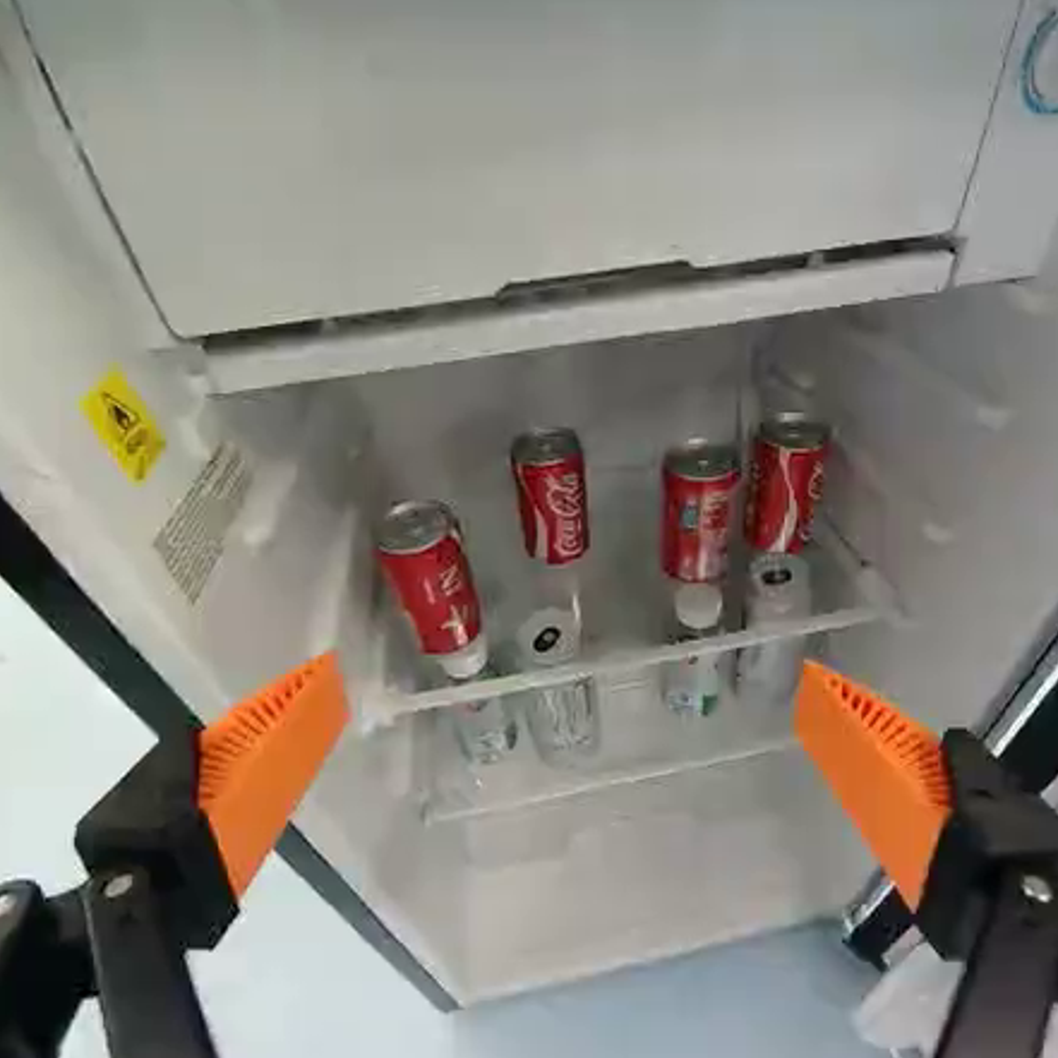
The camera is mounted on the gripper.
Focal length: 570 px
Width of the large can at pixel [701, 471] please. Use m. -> Around 0.05 m, I'd say.
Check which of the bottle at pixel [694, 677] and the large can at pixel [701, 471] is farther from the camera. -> Probably the bottle.
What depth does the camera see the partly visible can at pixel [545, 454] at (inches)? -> The camera is 17 in from the partly visible can at pixel [545, 454].
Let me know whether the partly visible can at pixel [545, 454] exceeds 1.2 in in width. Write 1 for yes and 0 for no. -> 1
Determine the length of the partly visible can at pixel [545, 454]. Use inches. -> Approximately 4 in.
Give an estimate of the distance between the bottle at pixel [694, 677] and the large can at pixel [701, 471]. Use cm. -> About 21 cm.
